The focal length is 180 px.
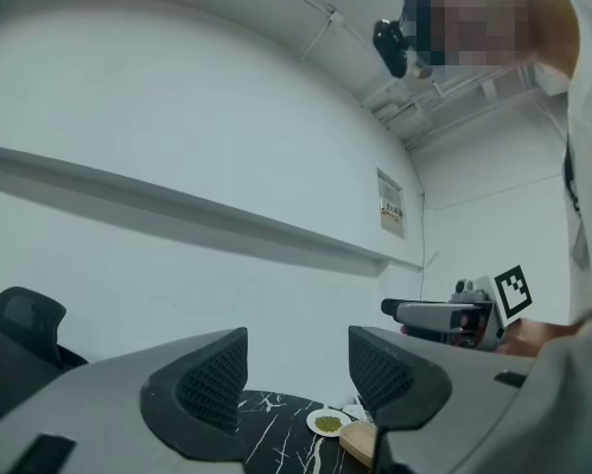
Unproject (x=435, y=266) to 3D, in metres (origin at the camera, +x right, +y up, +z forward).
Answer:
(1.384, -0.284, 1.490)

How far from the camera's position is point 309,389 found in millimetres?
830

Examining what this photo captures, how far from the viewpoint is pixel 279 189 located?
2.703 feet

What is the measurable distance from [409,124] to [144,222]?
8.408 feet

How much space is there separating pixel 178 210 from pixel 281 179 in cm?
49.1

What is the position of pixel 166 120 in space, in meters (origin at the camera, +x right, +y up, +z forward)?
(-0.549, 0.501, 0.592)

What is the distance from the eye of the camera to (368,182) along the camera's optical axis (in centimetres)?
126.1

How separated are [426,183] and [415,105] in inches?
34.70

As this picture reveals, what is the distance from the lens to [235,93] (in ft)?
2.613

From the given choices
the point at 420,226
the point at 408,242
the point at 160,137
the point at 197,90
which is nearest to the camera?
the point at 160,137

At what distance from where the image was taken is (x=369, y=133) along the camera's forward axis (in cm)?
147.7

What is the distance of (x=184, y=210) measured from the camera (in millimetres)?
710

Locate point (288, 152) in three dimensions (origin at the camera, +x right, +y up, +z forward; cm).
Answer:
(-3.8, 44.7, 90.1)

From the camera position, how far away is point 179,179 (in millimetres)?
596

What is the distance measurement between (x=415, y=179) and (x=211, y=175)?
2.191 m

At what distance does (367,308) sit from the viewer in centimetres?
119.8

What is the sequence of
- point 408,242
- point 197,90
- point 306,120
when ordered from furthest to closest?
point 408,242 → point 306,120 → point 197,90

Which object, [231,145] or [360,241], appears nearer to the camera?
[231,145]

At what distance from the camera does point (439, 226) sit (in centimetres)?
156.8

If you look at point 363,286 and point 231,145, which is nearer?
point 231,145

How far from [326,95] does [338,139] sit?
473mm

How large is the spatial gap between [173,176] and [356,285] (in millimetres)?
1199
